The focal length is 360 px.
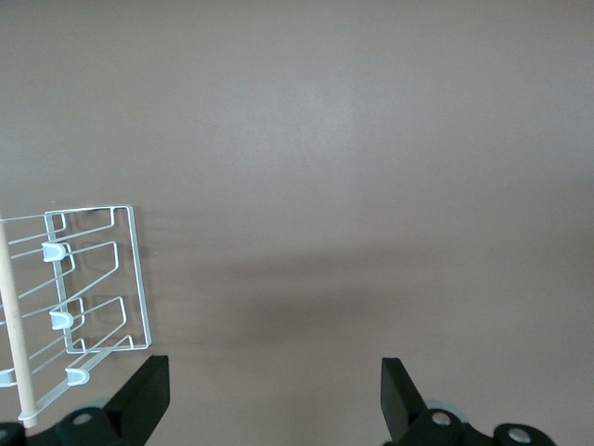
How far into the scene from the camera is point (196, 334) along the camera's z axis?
22.46 inches

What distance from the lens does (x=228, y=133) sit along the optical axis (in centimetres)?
52.5

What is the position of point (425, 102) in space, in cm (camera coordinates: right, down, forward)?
(17.9, -17.7, 51.1)

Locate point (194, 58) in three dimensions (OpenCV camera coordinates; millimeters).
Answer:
(-151, -242, 512)

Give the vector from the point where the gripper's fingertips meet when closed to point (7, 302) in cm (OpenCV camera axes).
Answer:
(-30.9, 2.0, 22.6)

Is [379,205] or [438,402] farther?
[438,402]

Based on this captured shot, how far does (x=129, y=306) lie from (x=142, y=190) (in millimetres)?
186

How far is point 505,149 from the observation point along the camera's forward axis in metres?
0.517

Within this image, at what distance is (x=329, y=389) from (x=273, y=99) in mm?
457

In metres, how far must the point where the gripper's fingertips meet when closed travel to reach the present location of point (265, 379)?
0.454

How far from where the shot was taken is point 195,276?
1.828 ft

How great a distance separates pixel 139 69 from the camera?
0.516 m

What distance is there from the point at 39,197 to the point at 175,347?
1.029 feet

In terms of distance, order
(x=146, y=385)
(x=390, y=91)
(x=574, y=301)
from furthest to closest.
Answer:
(x=574, y=301) > (x=390, y=91) > (x=146, y=385)

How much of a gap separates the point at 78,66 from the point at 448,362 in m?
0.716

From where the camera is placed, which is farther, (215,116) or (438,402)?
(438,402)

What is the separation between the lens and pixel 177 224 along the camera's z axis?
54.7cm

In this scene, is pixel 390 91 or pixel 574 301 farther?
pixel 574 301

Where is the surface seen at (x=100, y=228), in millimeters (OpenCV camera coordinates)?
(-306, 2, 549)

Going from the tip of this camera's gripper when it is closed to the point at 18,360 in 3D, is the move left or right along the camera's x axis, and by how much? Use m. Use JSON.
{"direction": "left", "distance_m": 0.305}

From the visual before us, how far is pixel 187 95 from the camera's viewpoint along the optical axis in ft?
1.704

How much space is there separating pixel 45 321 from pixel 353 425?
526mm

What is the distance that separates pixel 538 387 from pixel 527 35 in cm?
52.9

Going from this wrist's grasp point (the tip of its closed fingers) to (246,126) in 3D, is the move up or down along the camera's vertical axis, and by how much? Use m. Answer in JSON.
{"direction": "up", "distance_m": 0.208}

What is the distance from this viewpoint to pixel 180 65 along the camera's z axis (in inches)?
20.23

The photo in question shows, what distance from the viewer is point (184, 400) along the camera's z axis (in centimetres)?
58.8

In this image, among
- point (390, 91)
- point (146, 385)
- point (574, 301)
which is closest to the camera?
point (146, 385)
